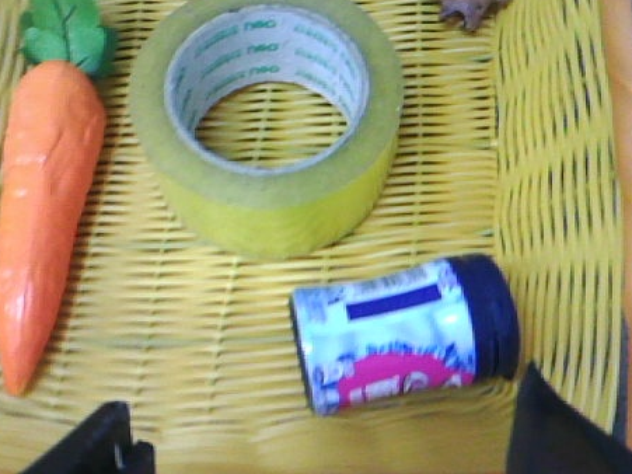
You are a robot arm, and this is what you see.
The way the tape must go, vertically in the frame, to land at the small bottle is down.
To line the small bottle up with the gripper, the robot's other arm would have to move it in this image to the left.
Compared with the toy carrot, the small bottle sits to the right in the photo.
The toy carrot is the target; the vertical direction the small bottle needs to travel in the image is up.
